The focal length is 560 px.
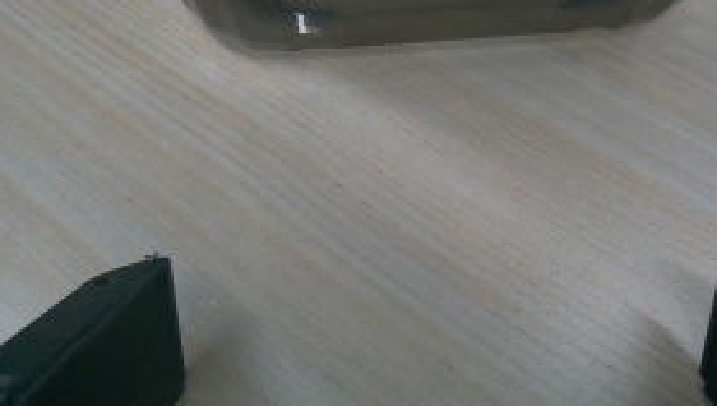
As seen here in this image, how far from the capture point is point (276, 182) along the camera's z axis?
118 millimetres

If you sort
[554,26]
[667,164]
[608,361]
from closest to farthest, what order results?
[608,361] < [667,164] < [554,26]

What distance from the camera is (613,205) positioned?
11.1 centimetres

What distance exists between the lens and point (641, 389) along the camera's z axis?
0.092 meters

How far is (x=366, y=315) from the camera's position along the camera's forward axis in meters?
0.102

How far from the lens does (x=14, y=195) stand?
121 mm

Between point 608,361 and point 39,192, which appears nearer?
point 608,361

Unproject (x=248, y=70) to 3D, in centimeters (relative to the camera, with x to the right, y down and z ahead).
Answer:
(-2.6, -3.1, 13.5)

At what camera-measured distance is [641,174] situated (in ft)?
0.375

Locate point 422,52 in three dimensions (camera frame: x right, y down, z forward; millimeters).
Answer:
(16, -36, 135)

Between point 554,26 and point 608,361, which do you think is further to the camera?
point 554,26

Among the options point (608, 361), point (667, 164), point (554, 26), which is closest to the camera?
point (608, 361)

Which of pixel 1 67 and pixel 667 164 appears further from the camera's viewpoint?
pixel 1 67

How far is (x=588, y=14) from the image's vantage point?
13.6cm

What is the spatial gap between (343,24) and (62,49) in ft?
0.225

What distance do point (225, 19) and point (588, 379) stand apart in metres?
0.105

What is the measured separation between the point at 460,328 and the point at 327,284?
0.026m

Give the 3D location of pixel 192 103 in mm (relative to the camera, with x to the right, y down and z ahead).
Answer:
(-38, -22, 131)

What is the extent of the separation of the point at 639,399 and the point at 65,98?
5.38 inches

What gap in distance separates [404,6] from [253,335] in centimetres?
8.9

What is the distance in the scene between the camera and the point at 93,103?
0.132 metres

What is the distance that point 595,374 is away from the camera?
0.094m
